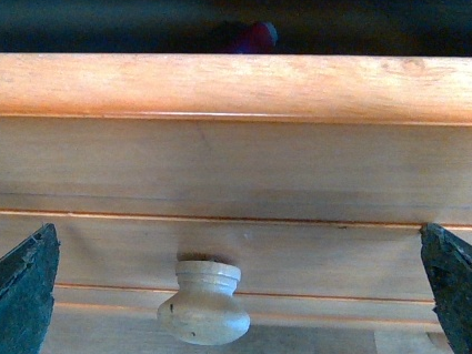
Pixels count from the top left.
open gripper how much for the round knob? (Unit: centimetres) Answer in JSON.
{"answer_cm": 2.1}
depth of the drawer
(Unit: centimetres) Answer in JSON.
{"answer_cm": 6.8}
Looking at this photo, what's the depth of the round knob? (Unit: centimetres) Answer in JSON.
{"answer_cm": 11.5}
